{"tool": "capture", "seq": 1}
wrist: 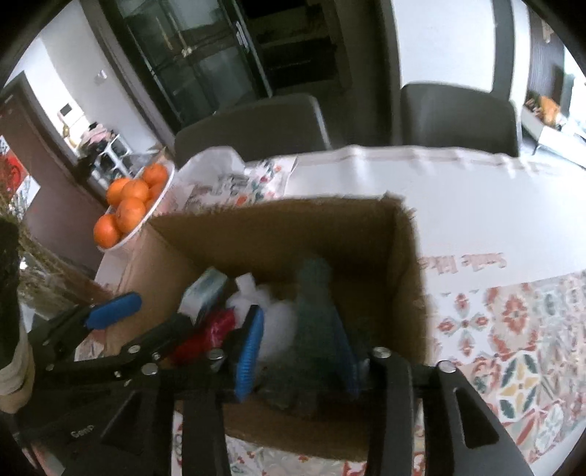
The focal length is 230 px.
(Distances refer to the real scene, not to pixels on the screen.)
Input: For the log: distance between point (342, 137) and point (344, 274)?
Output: 154 centimeters.
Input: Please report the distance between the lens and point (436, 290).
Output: 24 centimeters.
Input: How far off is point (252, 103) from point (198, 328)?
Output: 44 centimeters.
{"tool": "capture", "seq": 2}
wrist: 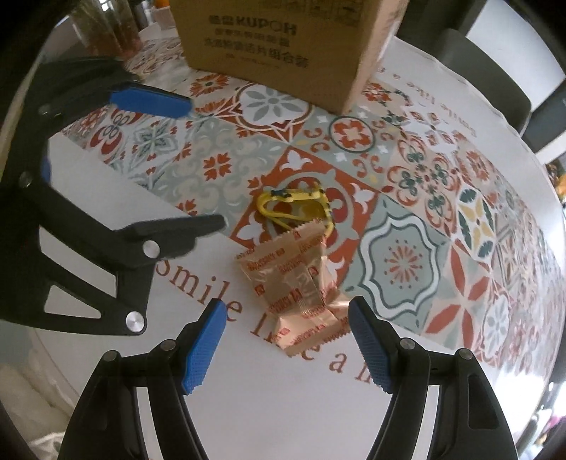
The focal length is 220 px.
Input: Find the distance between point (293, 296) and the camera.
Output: 13 centimeters.
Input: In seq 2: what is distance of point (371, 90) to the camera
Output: 22 centimeters.
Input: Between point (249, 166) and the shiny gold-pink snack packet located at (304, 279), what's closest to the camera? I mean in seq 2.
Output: The shiny gold-pink snack packet located at (304, 279).
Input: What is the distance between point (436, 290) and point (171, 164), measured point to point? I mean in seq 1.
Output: 55 centimeters.
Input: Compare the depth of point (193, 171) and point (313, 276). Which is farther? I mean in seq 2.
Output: Point (193, 171).
